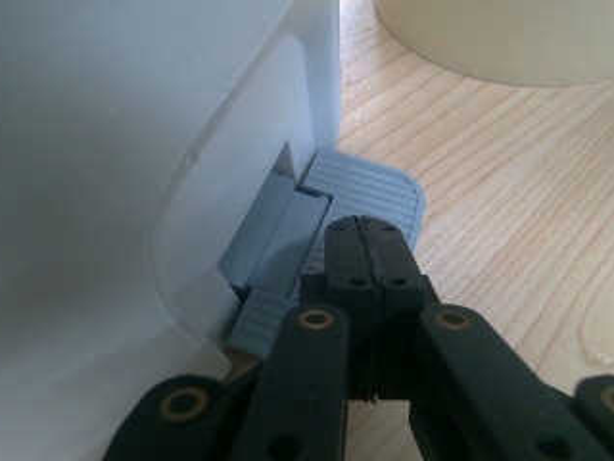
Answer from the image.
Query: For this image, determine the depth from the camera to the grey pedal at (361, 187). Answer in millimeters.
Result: about 128 mm
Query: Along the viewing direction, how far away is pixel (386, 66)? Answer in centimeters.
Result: about 16.7 cm
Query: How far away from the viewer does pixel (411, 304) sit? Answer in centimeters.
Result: about 7.7 cm
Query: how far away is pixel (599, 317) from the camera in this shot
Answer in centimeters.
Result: about 11.1 cm
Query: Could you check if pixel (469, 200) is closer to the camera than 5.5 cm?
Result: no
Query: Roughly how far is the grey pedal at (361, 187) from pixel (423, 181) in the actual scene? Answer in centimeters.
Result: about 2.5 cm
